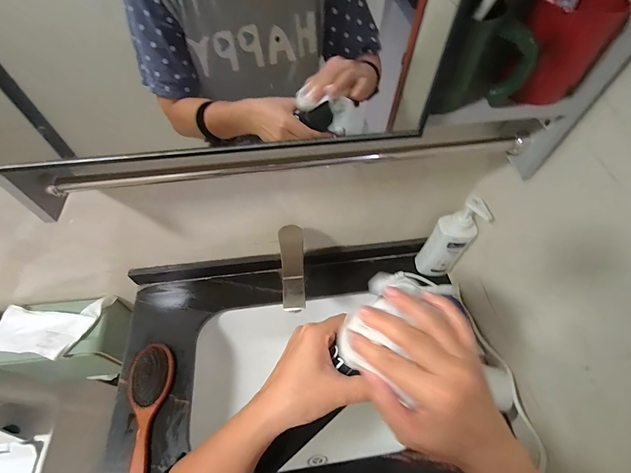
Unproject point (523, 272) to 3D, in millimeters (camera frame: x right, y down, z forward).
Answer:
(350, 61, 517)

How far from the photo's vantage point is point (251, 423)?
0.27 m

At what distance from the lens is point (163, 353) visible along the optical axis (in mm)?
588

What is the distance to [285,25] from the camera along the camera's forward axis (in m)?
0.60

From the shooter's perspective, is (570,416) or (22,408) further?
(22,408)

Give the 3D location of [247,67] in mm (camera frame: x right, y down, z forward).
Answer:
(-137, -342, 624)

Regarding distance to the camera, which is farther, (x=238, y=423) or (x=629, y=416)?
(x=629, y=416)

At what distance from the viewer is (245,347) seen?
64.6 cm

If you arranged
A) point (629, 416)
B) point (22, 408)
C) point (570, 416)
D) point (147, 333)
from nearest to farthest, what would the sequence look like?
point (629, 416), point (570, 416), point (147, 333), point (22, 408)

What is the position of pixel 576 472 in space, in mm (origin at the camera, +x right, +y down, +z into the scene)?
(363, 328, 428)

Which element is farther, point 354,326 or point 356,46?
point 356,46

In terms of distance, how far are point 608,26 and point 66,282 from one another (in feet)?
3.57

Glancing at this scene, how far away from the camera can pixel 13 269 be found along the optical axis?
0.76 meters

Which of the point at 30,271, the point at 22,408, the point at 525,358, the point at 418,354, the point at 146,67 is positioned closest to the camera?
the point at 418,354

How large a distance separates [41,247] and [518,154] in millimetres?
1064

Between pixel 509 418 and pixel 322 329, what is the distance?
48.2cm

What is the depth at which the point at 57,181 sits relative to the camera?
370mm

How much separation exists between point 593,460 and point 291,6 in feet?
2.83

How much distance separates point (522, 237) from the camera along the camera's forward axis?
1.674 ft

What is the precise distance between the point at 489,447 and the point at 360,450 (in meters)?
0.38

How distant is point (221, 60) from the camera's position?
59.8cm

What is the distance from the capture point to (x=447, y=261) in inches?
25.62

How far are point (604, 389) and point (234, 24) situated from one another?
80.2 centimetres
